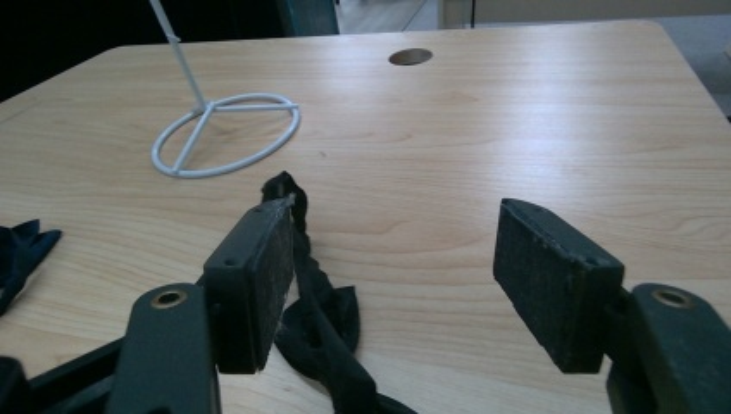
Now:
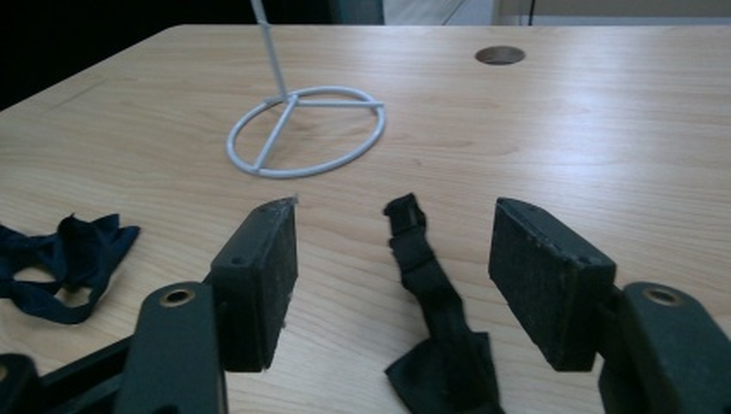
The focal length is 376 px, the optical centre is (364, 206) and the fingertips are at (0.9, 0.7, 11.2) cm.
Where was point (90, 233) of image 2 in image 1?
[8, 239]
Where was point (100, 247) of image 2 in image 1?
[16, 251]
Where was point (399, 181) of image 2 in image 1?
[304, 172]
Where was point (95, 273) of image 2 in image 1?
[11, 274]
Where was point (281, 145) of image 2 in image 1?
[202, 149]
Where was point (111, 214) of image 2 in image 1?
[30, 221]
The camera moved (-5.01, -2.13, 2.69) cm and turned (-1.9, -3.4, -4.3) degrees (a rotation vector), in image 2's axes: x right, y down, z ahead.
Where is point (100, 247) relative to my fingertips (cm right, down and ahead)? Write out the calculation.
Same point in image 1: (16, 251)
Lens distortion: small
Corrected for the turn = (16, 251) rotated by (1.9, 3.4, 4.3) degrees = (54, 212)
Parallax in x = 54 − 100 = -46 px
Pixels from centre = 54 − 364 = -310 px
Depth = (focal length × move right − pixels from centre × move ahead) / parallax = (376 × (-5.01) − (-310) × 2.69) / (-46) = (-1883.76 − (-833.9)) / (-46) = -1049.86 / (-46) = 22.8 cm
Right of the camera ≈ -16.2 cm
Down from the camera ≈ 2.5 cm
From the fingertips = (right, down, depth) − fingertips = (-16.2, 2.5, 22.8) − (0.9, 0.7, 11.2) = (-17.1, 1.8, 11.6) cm
Would closing now pinch that exact spot? no
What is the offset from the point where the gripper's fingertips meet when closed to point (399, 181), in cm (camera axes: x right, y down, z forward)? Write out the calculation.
Same point in image 1: (304, 172)
Lens distortion: small
Corrected for the turn = (304, 172) rotated by (1.9, 3.4, 4.3) degrees = (330, 156)
Parallax in x = 330 − 399 = -69 px
Pixels from centre = 330 − 364 = -34 px
Depth = (focal length × move right − pixels from centre × move ahead) / parallax = (376 × (-5.01) − (-34) × 2.69) / (-69) = (-1883.76 − (-91.46)) / (-69) = -1792.3 / (-69) = 26.0 cm
Right of the camera = (x − centre x) × depth / focal length = (399 − 364) × 26.0 / 376 = 2.4 cm
Down from the camera = (y − centre y) × depth / focal length = (181 − 206) × 26.0 / 376 = -1.7 cm
From the fingertips = (right, down, depth) − fingertips = (2.4, -1.7, 26.0) − (0.9, 0.7, 11.2) = (1.5, -2.4, 14.8) cm
Would closing now pinch that exact spot? no
